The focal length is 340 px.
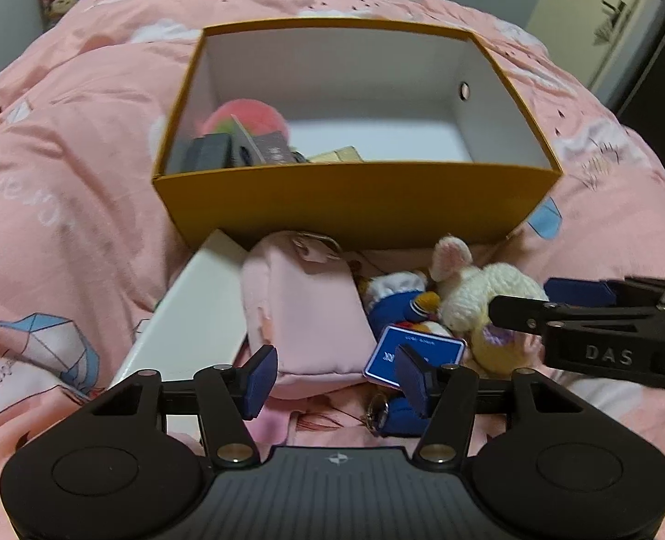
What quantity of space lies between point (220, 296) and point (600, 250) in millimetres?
303

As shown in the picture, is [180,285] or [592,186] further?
[592,186]

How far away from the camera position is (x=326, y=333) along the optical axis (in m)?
0.223

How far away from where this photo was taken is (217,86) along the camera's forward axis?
35.0cm

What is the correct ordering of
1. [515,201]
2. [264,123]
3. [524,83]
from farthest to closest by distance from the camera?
[524,83] → [264,123] → [515,201]

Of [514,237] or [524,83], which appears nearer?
[514,237]

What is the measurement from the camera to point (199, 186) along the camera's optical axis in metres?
0.205

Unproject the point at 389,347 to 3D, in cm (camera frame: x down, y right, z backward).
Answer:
(5.1, 3.7, -21.9)

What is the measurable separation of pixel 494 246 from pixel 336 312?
178mm

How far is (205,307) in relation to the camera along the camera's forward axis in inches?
8.50

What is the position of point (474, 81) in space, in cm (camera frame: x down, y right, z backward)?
(-21.3, 15.9, -32.2)

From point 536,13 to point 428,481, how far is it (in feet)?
9.738

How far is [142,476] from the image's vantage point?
4.6 cm

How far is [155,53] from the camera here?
36.5 cm

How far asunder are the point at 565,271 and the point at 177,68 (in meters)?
0.487

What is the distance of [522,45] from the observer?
34.18 inches

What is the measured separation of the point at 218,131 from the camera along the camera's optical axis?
0.272m

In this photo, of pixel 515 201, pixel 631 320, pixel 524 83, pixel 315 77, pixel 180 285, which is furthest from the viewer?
pixel 524 83

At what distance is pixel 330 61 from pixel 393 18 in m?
0.534

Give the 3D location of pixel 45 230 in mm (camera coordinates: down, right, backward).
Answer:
(-26, -188, -166)

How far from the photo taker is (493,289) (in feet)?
0.692

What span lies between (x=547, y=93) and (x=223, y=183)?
0.781m

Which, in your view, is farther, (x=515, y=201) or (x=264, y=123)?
(x=264, y=123)
